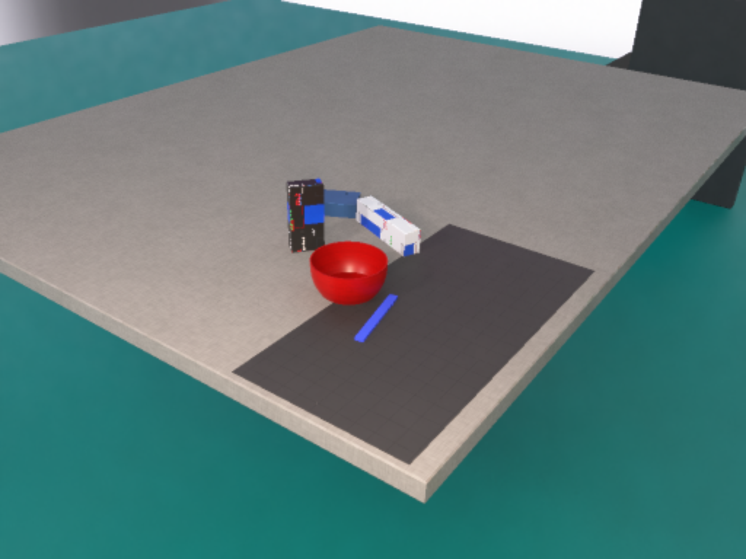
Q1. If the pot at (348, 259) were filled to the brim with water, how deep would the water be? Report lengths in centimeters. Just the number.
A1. 4

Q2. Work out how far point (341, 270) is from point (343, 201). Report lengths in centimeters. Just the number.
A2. 19

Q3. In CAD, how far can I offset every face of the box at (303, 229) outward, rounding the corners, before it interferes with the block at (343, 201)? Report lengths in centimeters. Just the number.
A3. 9

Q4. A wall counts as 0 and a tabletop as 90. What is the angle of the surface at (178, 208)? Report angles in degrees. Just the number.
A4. 90

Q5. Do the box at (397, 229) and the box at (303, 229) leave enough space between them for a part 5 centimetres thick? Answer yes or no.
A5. Yes

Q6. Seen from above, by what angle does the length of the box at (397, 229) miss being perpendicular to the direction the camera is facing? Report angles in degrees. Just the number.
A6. 58

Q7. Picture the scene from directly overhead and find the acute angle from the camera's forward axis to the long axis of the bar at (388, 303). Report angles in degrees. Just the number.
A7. 23

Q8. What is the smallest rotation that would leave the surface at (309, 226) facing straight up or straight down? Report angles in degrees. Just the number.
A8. 90

